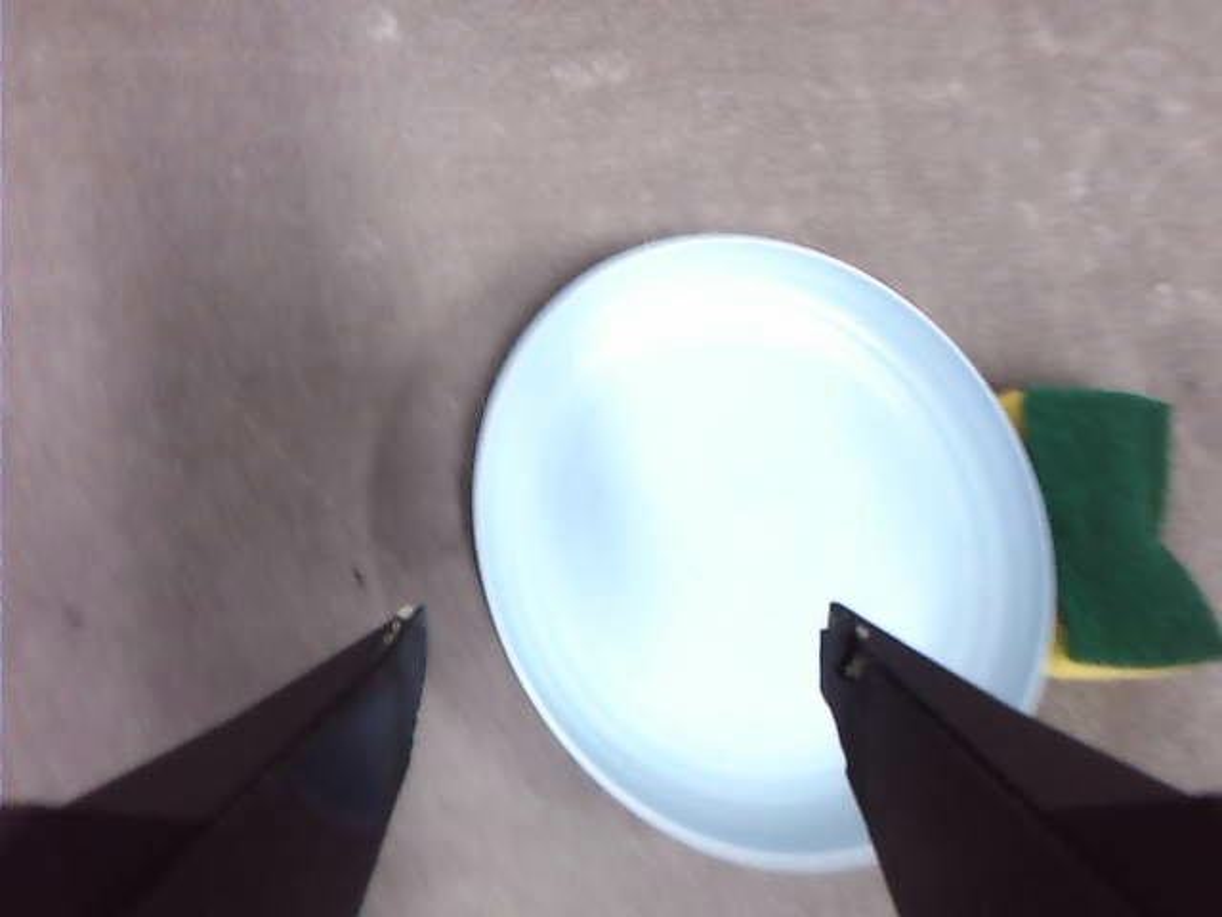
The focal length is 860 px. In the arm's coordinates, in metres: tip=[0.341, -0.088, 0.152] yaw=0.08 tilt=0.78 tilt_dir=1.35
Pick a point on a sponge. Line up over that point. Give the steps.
Sponge: pixel (1138, 619)
Going straight down, the gripper lands at: (492, 722)
Error right in the picture ≈ 0.226 m
Error up in the picture ≈ 0.037 m
Picture right, in the arm's axes = (cos(yaw), sin(yaw)) = (cos(0.08), sin(0.08)) = (0.997, 0.080)
Picture up, in the arm's axes = (-sin(yaw), cos(yaw)) = (-0.080, 0.997)
Move = error right × picture right + error up × picture up = 0.226 × (0.997, 0.080) + 0.037 × (-0.080, 0.997) = (0.222, 0.055) m
Target = tip + move = (0.341, -0.088) + (0.222, 0.055) = (0.563, -0.033) m
Length of the move = √(0.222² + 0.055²) = 0.229 m
Lined up before the move (within 0.02 m)? 0.229 ≥ 0.02, so no
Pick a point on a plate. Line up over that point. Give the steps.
Plate: pixel (732, 438)
Going straight down, the gripper lands at: (492, 722)
Error right in the picture ≈ 0.080 m
Error up in the picture ≈ 0.099 m
Picture right, in the arm's axes = (cos(yaw), sin(yaw)) = (cos(0.08), sin(0.08)) = (0.997, 0.080)
Picture up, in the arm's axes = (-sin(yaw), cos(yaw)) = (-0.080, 0.997)
Move = error right × picture right + error up × picture up = 0.080 × (0.997, 0.080) + 0.099 × (-0.080, 0.997) = (0.072, 0.105) m
Target = tip + move = (0.341, -0.088) + (0.072, 0.105) = (0.413, 0.017) m
Length of the move = √(0.072² + 0.105²) = 0.127 m
Lined up before the move (within 0.02 m)? 0.127 ≥ 0.02, so no
